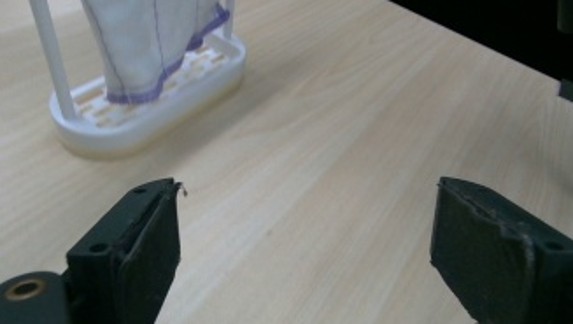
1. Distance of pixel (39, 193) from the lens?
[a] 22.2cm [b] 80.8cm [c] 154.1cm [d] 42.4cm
a
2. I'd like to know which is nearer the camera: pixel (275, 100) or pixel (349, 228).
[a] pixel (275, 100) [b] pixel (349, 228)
b
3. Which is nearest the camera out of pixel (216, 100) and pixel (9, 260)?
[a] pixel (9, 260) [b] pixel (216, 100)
a
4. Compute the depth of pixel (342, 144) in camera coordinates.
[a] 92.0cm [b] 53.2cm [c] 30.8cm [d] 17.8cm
c
